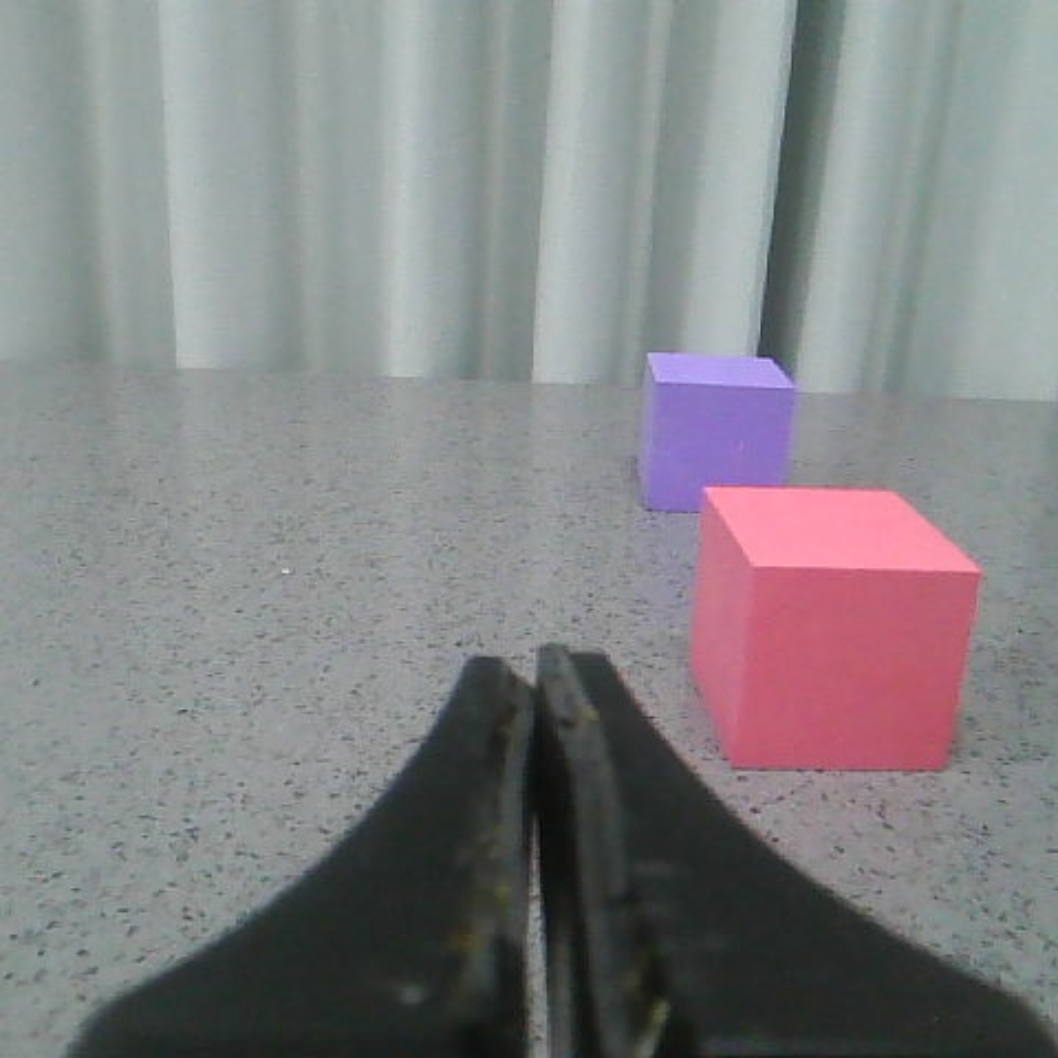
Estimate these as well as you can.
If the robot must leave behind whichever item appears nearer the bottom of the photo, which of the red-pink cube at (x=834, y=600) or the purple cube at (x=717, y=413) does it take?
the purple cube
If the purple cube at (x=717, y=413) were picked up and set down right beside the red-pink cube at (x=834, y=600), would it have moved mostly toward the camera or away from the camera?
toward the camera
If an object at the centre and the purple cube at (x=717, y=413) were listed from left to right, would the purple cube at (x=717, y=413) be listed before or after the centre object?
after
If you faced the camera, which of your ears, right or left, would be nearer to the red-pink cube at (x=834, y=600)?
left
